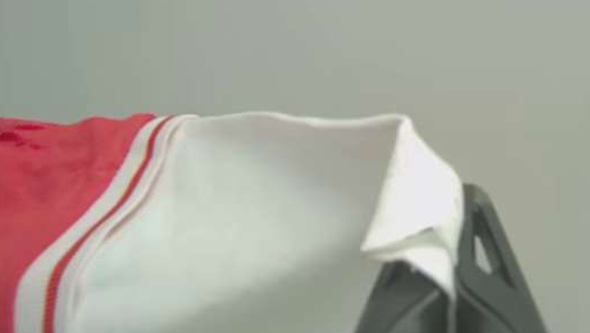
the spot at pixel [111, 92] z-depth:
77 cm
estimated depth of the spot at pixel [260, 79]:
64 cm
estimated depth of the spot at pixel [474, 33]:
50 cm
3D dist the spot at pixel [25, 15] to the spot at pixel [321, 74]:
43 cm
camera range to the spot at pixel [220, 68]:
67 cm
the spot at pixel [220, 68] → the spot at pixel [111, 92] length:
18 cm
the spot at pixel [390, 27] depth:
54 cm
